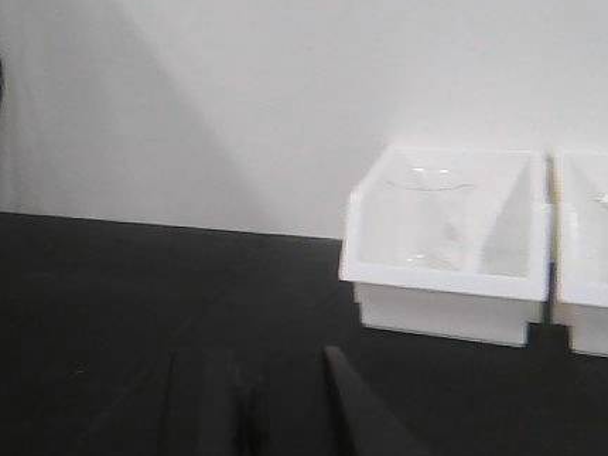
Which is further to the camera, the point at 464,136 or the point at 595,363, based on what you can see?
the point at 464,136

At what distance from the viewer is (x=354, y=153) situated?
79.0cm

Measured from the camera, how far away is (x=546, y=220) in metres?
0.561

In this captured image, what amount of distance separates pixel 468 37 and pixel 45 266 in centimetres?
52.0

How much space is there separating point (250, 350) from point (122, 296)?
181 mm

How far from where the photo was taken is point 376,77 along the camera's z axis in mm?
754

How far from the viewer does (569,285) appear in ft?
1.765

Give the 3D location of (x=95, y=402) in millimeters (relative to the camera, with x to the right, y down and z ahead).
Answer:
(-160, 135, 531)

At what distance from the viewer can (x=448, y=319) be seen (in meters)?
0.587

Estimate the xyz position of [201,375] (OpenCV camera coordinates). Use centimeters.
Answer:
(-1.6, 2.3, 10.6)

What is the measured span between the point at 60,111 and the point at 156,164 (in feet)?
0.490

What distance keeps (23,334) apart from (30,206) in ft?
1.173

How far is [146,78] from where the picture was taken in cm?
83.6

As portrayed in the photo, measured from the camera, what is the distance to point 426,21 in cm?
72.1

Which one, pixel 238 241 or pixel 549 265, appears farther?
pixel 238 241

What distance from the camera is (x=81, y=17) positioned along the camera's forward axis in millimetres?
836

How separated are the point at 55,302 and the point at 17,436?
0.717 feet

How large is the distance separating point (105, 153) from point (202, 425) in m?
0.837

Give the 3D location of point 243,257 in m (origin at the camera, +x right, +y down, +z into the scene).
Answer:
(-0.068, 0.033, 0.785)

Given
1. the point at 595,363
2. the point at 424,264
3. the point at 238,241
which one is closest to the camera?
the point at 595,363

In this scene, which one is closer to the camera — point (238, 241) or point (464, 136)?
point (464, 136)

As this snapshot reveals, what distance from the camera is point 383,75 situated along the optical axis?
75.1cm

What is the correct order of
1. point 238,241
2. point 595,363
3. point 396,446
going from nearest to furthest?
point 396,446, point 595,363, point 238,241
